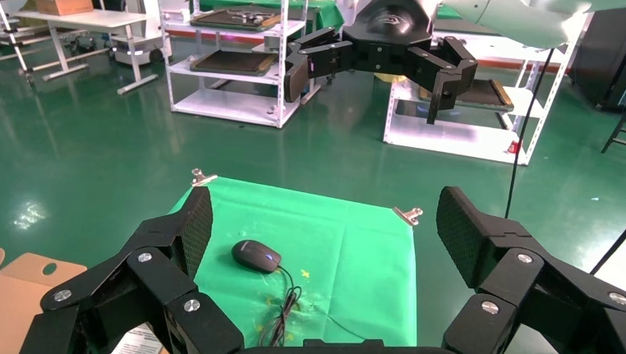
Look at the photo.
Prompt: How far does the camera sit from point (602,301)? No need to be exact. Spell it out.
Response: Nine centimetres

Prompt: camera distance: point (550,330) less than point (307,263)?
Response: Yes

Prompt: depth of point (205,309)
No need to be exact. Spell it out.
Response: Nine centimetres

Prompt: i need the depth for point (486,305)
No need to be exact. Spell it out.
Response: Nine centimetres

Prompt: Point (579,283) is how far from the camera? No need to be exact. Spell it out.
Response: Ten centimetres

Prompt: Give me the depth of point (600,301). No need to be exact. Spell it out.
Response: Nine centimetres

